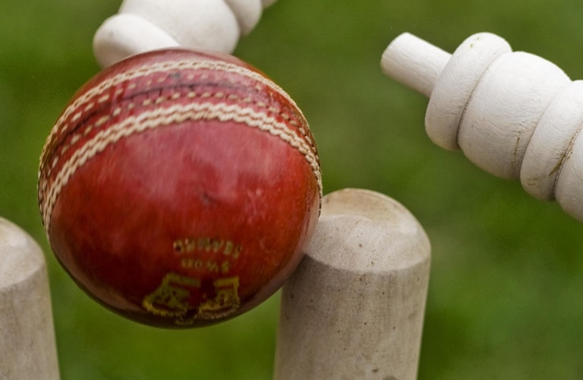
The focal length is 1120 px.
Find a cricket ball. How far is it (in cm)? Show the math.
Location: (179, 186)
Endpoints: (45, 225), (316, 150)
Size in the image = √((316 - 45)² + (225 - 150)²) = 281 px
True size ≈ 7.2 cm
Depth = focal length · true size / size in the image = 1120 · 7.2 / 281 = 28.7 cm
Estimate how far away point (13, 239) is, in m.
0.35
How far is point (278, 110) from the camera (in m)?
0.30
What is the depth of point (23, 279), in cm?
34.4
